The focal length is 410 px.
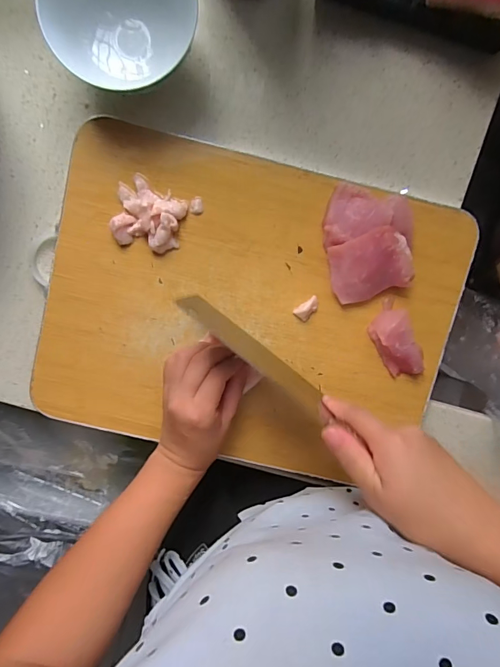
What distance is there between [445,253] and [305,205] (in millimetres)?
146

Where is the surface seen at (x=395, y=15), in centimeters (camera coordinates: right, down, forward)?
(13.6, -29.6, 37.9)

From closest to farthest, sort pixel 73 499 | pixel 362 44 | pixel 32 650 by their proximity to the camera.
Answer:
pixel 32 650 < pixel 362 44 < pixel 73 499

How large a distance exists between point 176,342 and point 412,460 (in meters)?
0.24

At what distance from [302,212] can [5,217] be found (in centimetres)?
29.3

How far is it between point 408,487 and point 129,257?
31.0 centimetres

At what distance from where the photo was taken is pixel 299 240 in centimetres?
39.5

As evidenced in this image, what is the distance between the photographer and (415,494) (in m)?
0.26

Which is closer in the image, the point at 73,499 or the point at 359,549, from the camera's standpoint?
the point at 359,549

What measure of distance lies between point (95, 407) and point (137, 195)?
0.21 meters

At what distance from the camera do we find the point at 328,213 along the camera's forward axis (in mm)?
385

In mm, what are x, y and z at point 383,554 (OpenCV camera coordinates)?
(74, 122, 224)

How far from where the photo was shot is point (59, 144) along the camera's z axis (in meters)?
0.39

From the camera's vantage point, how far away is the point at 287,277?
1.308 ft

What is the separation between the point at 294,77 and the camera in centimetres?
38.8

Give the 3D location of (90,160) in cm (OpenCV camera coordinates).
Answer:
(-14.8, -16.0, 37.6)

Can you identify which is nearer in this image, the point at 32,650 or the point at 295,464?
the point at 32,650

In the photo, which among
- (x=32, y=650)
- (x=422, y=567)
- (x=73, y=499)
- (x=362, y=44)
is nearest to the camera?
(x=422, y=567)

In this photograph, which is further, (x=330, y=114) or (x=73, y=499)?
(x=73, y=499)

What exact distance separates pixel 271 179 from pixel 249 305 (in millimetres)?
123

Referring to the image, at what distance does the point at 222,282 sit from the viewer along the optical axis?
0.40m

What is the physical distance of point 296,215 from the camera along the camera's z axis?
39.2 cm

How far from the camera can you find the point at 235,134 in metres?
0.39
